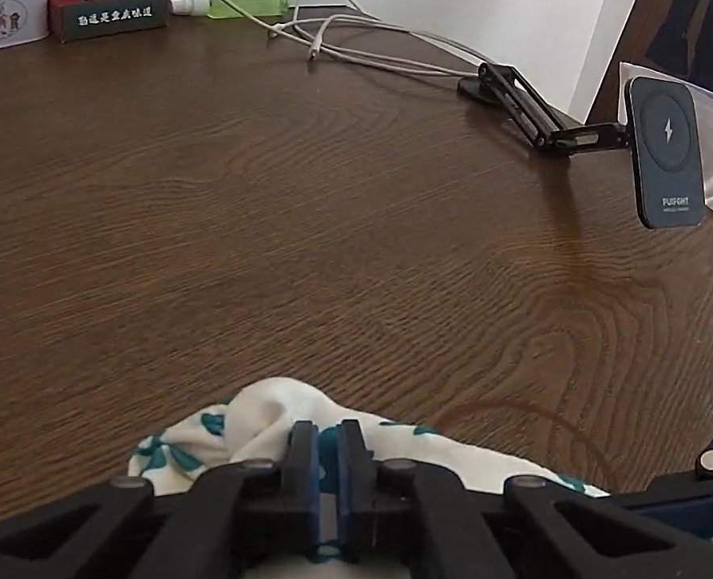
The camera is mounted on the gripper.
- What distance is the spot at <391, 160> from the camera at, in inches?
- 14 in.
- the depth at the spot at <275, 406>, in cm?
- Roughly 16 cm from the viewpoint.
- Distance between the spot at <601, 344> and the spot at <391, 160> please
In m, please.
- Around 0.17 m, point to point.
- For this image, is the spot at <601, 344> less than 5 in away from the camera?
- No.
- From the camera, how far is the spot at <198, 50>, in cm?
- Roughly 46 cm.
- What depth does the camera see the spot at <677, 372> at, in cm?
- Around 25 cm.
